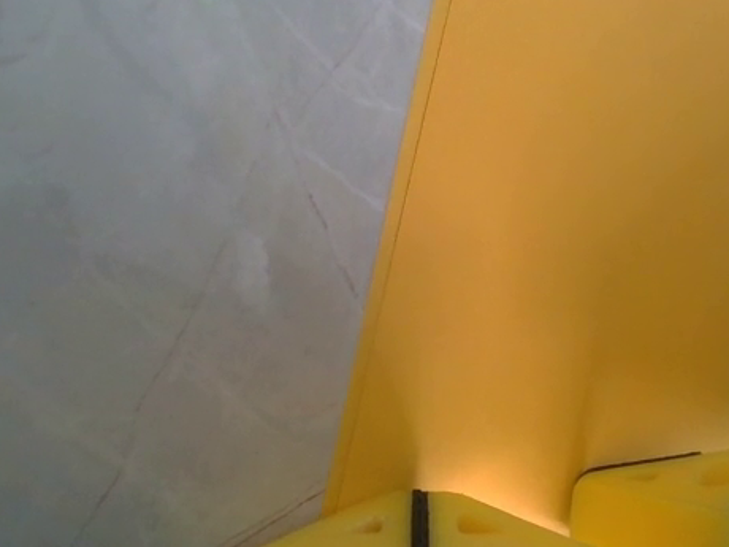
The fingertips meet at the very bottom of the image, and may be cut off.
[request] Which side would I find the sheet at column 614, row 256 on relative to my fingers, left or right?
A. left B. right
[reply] B
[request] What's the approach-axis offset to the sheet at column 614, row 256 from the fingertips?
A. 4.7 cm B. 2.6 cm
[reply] B
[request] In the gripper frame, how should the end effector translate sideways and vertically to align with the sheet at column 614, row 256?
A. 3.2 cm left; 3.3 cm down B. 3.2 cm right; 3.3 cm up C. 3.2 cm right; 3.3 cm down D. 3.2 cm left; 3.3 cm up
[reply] B
